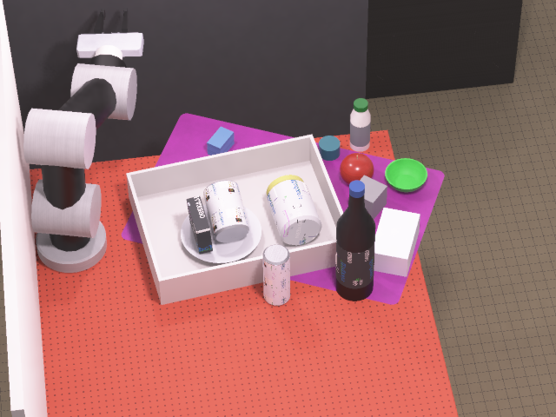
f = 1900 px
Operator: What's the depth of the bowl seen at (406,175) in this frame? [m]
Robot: 4.02
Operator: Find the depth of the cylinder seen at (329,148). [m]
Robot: 4.04
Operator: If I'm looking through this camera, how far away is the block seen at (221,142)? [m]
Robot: 4.05
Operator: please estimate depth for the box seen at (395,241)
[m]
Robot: 3.83
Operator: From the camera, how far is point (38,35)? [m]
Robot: 4.20
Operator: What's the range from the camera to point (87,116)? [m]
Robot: 3.67
